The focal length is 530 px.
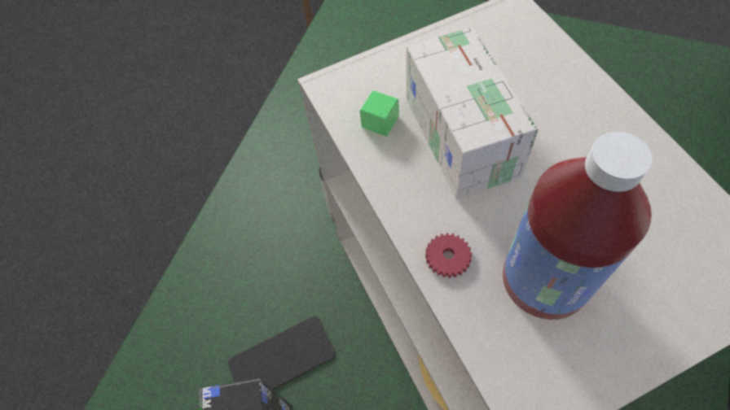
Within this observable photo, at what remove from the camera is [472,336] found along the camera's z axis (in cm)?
41.2

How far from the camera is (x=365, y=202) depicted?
2.297 feet

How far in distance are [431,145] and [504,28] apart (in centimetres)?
18.0

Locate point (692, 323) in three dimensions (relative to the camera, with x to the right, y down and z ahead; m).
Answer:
(0.250, 0.091, 0.405)

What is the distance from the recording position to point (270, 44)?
2232 mm

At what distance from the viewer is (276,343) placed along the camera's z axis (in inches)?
31.82

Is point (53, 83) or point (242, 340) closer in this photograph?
point (242, 340)

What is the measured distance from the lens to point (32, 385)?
1588 mm

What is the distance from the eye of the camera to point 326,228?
2.983ft

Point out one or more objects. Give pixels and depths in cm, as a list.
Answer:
- gear [445,263]: 43.5 cm
- phone [284,355]: 79.9 cm
- bottle [579,227]: 30.4 cm
- box [468,112]: 42.9 cm

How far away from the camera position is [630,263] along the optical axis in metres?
0.432

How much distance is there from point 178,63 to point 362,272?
1.716m

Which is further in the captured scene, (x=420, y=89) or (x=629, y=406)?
(x=629, y=406)

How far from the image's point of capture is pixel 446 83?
0.446 m

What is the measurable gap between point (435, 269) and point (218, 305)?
0.523 m

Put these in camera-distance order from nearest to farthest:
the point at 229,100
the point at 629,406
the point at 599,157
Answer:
the point at 599,157
the point at 629,406
the point at 229,100

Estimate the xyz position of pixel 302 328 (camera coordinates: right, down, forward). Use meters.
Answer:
(-0.096, 0.191, 0.817)

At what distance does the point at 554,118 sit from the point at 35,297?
5.889 ft
